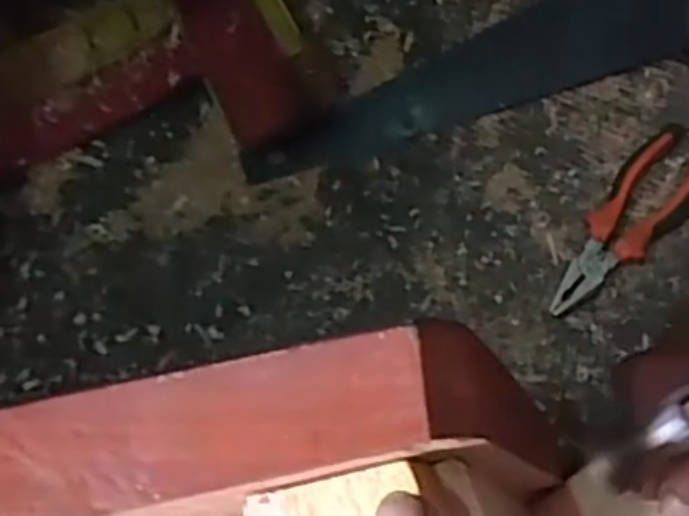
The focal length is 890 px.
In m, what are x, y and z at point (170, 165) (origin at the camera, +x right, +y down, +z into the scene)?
(-0.121, -0.071, 0.715)

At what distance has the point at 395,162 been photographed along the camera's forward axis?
2.199 ft

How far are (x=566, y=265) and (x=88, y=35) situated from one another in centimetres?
40.7

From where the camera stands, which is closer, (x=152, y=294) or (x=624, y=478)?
(x=624, y=478)

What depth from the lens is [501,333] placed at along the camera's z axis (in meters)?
0.615

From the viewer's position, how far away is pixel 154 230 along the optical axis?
0.704 meters

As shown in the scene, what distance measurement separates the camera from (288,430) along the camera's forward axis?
0.283m

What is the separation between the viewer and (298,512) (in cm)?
29.2

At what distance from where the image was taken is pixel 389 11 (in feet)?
2.324

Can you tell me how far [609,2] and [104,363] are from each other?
0.444m

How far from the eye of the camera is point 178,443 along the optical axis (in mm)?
292

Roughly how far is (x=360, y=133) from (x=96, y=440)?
0.421 m

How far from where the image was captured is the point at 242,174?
0.698 metres

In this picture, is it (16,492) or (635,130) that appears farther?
(635,130)

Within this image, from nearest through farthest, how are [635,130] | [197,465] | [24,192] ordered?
[197,465] < [635,130] < [24,192]

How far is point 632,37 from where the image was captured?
0.638m

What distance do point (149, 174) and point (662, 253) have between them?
38.2 centimetres

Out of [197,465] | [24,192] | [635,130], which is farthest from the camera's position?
[24,192]

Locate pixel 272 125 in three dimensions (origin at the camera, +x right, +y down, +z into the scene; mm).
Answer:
(-47, -97, 678)

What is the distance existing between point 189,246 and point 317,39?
183mm

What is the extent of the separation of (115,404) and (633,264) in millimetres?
403

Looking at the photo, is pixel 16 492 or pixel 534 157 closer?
pixel 16 492

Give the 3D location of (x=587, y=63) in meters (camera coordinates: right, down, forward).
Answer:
(0.183, -0.149, 0.650)
